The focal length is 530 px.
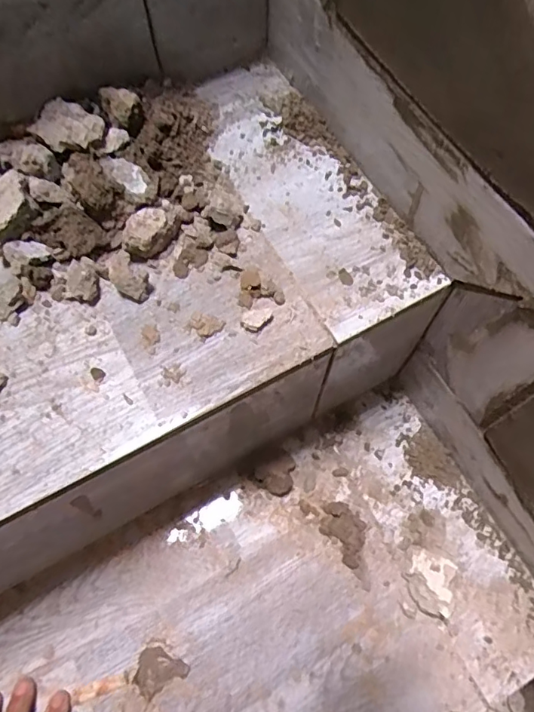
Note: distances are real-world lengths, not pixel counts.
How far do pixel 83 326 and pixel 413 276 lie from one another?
0.225 metres

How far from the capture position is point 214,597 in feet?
1.500

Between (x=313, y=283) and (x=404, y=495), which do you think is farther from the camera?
(x=404, y=495)

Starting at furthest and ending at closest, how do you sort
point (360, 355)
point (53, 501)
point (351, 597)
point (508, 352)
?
point (360, 355), point (351, 597), point (508, 352), point (53, 501)

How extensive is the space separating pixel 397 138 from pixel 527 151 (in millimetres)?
103

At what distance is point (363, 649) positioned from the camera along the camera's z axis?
44.5cm

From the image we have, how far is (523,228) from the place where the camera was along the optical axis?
0.929 ft

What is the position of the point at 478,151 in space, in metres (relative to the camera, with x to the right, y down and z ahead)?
(0.114, -0.110, 0.284)

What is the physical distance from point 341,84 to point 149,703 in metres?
0.500

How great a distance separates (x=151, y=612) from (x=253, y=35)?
49.0 cm

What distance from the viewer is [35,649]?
442 mm

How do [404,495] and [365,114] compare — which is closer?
[365,114]

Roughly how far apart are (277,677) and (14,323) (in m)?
0.348

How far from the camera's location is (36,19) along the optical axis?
0.349 m

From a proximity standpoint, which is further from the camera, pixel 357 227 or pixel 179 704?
pixel 179 704

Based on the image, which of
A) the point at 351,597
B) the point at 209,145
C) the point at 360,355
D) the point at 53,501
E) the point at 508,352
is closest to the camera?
the point at 53,501

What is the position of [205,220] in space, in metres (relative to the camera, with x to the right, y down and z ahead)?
(-0.044, -0.096, 0.374)

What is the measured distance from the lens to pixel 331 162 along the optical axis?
402 millimetres

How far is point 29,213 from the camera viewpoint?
36.2 centimetres

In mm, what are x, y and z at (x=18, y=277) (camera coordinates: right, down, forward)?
(-166, -53, 352)

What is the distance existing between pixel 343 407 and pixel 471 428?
124mm

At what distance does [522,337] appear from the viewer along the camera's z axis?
0.326 meters

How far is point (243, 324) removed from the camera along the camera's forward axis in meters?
0.344
